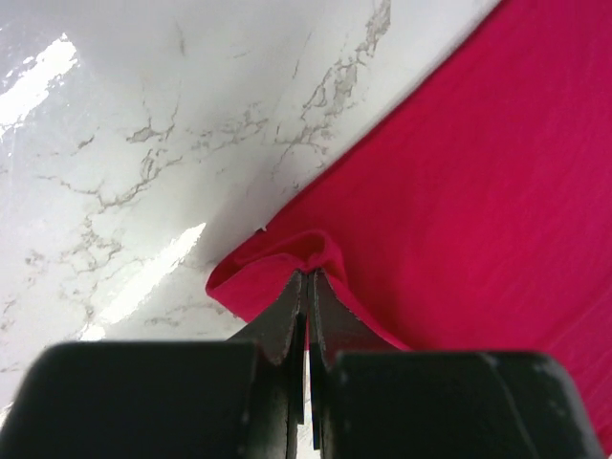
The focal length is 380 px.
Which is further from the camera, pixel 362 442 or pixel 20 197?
pixel 20 197

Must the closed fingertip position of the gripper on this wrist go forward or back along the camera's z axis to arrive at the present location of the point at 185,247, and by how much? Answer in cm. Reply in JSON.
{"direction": "forward", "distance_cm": 3.2}

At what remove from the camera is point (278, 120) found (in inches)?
6.96

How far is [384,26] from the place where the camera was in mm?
180

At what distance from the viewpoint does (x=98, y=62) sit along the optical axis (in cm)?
14.1

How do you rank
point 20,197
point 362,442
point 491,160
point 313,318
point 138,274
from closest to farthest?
1. point 362,442
2. point 313,318
3. point 20,197
4. point 138,274
5. point 491,160

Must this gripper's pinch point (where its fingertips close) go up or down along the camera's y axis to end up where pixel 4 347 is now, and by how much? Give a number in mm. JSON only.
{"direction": "down", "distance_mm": 33}

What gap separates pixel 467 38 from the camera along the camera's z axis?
0.661ft

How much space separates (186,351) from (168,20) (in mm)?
151

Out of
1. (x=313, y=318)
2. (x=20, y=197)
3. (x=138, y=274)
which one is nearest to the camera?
(x=313, y=318)

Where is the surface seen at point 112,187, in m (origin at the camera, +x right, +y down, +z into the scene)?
(-0.085, -0.018, 0.159)

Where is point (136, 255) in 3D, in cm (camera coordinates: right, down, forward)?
(-8.1, 1.2, 17.3)

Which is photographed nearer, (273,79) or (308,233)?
(273,79)

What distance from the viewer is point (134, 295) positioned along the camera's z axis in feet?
0.590

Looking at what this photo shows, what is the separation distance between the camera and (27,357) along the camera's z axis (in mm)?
170

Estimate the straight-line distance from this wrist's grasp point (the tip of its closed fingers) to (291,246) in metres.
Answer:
0.048

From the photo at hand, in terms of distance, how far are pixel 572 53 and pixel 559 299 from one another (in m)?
0.207

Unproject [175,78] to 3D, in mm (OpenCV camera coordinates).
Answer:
(-56, -63, 153)

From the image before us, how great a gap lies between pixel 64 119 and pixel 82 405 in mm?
147

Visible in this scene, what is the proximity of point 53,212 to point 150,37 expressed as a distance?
8.1 centimetres

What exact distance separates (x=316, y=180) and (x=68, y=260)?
0.395 feet

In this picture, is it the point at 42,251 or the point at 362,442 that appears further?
the point at 42,251

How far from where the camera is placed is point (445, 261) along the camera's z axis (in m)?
0.258

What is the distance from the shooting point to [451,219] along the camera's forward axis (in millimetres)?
246

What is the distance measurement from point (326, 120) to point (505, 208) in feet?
0.509

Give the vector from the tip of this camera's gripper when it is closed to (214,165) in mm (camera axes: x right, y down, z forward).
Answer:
(-43, -49, 23)

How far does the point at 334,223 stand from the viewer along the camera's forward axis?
21.0 centimetres
